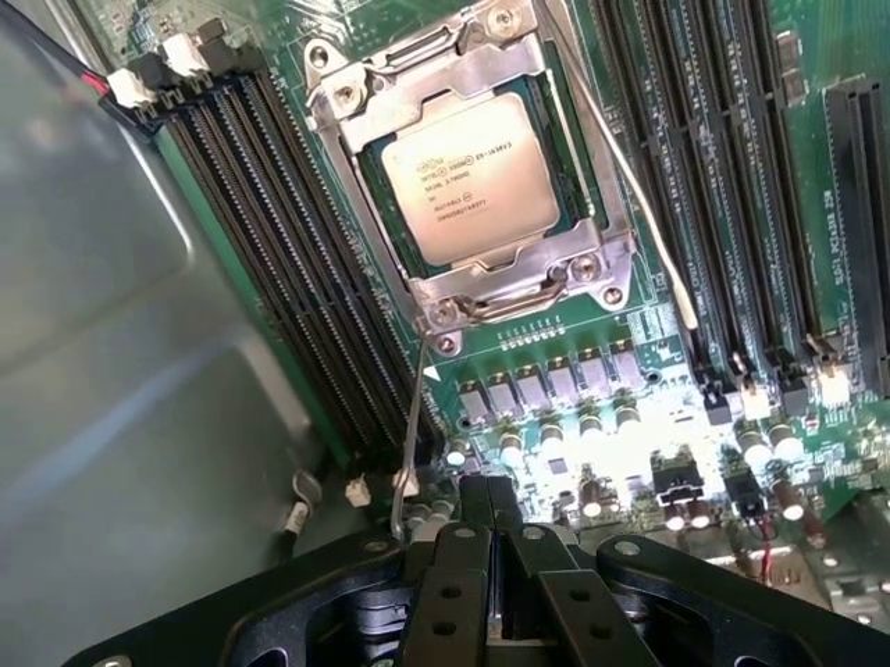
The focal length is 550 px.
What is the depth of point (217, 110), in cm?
16.5
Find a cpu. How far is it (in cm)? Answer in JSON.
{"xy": [472, 184], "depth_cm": 15.5}
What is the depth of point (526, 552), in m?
0.102
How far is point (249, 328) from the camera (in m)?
0.197
